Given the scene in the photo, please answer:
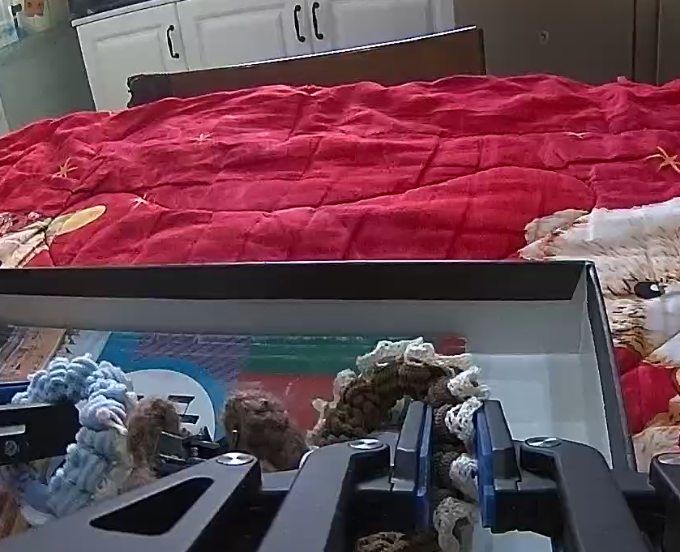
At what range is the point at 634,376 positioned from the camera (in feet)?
0.642

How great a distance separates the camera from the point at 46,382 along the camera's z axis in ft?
0.598

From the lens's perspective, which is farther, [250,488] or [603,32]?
[603,32]

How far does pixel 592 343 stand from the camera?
0.584ft

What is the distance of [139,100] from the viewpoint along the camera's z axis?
2.410ft

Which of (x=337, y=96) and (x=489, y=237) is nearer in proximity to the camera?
(x=489, y=237)

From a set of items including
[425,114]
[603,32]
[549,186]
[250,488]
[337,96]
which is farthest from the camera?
[603,32]

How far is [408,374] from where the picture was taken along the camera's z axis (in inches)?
5.95

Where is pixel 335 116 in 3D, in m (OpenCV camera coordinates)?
(-0.006, -0.127, 0.474)

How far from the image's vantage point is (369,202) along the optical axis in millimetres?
336

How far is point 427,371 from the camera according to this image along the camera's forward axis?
15.1cm

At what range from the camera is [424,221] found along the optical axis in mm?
306

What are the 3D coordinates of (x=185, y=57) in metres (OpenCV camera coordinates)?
(-0.523, -0.696, 1.832)

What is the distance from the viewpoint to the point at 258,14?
169.0cm

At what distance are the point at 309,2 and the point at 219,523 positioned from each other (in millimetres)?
1762

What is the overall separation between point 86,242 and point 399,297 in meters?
0.240

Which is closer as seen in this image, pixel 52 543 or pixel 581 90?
pixel 52 543

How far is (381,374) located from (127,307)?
0.480ft

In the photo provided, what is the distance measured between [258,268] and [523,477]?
0.154 metres

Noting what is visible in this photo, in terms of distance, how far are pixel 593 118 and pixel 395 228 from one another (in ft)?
0.643

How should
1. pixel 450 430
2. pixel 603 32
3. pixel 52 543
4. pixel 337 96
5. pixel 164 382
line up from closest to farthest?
pixel 52 543 < pixel 450 430 < pixel 164 382 < pixel 337 96 < pixel 603 32

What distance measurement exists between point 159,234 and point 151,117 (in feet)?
0.792

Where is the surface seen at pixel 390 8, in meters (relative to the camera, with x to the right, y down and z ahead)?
(0.118, -0.746, 1.573)
